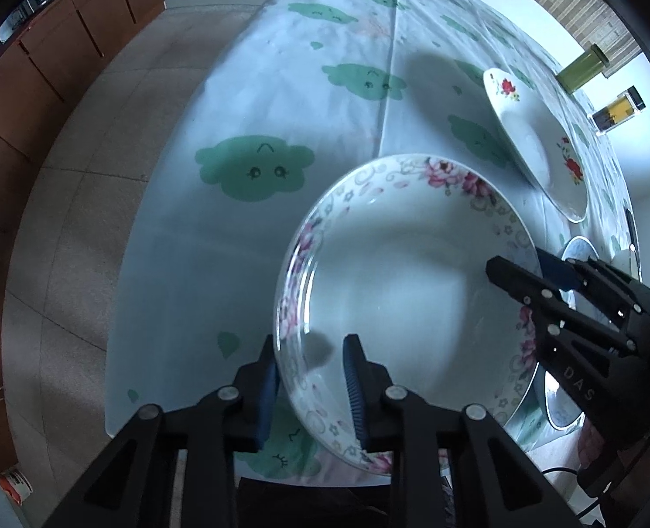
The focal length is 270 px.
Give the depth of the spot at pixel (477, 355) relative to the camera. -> 14.3 cm
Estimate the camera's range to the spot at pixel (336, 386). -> 12.3 cm
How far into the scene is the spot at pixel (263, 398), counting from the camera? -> 7.3 cm
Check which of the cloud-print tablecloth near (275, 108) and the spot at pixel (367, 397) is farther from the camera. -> the cloud-print tablecloth near (275, 108)
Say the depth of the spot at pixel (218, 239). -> 13.1 cm
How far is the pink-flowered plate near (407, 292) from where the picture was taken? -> 14.3 cm
